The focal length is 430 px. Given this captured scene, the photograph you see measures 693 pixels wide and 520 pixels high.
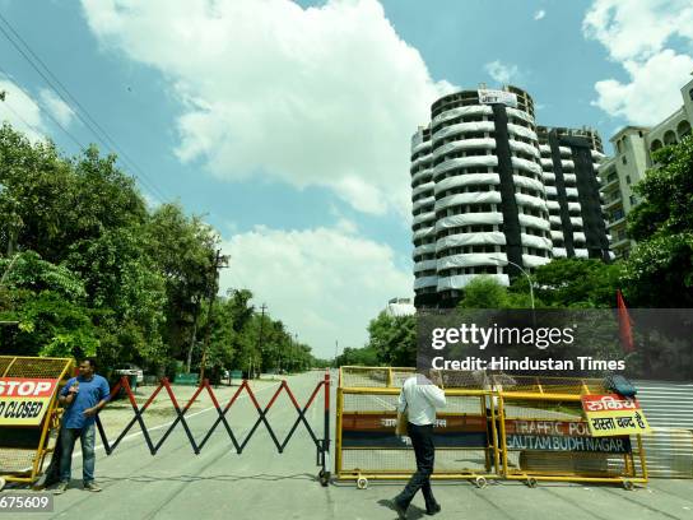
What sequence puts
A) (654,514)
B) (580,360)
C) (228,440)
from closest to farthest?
(654,514)
(228,440)
(580,360)

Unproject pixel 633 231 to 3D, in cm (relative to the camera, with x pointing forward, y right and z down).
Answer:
(1768, 1192, -119)

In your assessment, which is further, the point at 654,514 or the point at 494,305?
the point at 494,305

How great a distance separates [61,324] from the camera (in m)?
13.5

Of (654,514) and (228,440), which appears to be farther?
(228,440)

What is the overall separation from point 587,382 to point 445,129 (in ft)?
247

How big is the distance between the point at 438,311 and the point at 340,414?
55095 mm

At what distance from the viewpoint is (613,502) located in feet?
20.5

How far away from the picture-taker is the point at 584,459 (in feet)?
24.7

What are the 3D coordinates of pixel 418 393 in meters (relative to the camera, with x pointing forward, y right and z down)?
(5.96, 1.01, 1.86)

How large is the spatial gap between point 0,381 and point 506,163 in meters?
76.5

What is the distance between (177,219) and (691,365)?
35.3m

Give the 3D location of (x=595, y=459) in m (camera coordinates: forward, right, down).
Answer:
(7.52, 4.39, 3.51)

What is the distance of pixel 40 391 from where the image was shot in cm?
703

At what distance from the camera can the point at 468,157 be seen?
7405cm

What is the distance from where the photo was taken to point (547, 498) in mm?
6340

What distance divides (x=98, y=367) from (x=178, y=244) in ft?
60.7

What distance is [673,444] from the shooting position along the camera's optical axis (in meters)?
7.87

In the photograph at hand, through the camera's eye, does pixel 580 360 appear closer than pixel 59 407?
No

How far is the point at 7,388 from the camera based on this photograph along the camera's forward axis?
7.03 meters

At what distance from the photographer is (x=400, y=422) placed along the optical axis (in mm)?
6149

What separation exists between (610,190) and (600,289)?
41.4 meters

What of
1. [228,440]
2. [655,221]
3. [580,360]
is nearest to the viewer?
[228,440]
